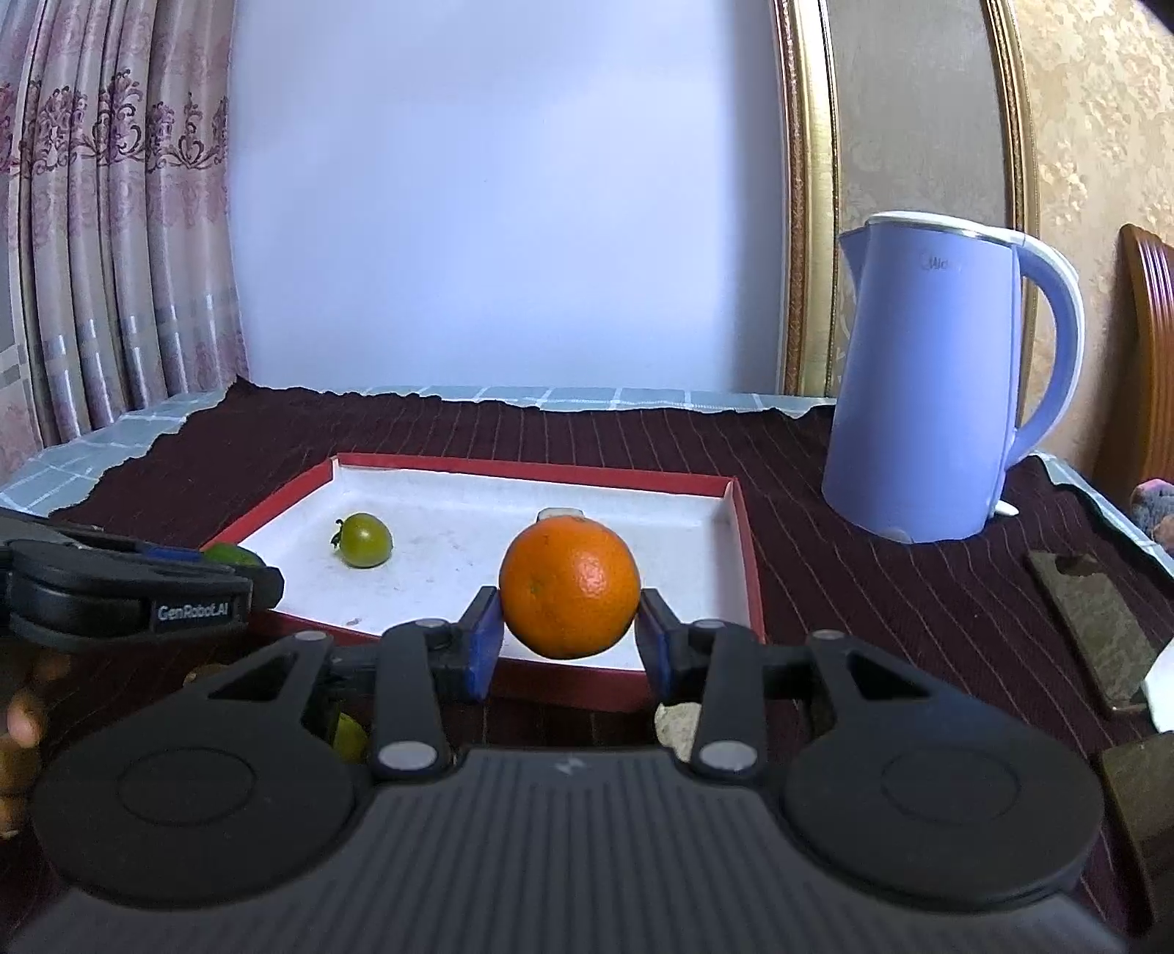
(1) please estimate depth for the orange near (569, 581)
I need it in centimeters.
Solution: About 12.5 cm.
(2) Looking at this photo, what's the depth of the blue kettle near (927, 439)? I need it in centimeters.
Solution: About 31.5 cm.
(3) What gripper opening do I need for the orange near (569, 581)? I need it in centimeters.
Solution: About 3.4 cm.
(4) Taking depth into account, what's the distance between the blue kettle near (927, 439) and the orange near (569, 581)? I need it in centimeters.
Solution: About 31.2 cm.
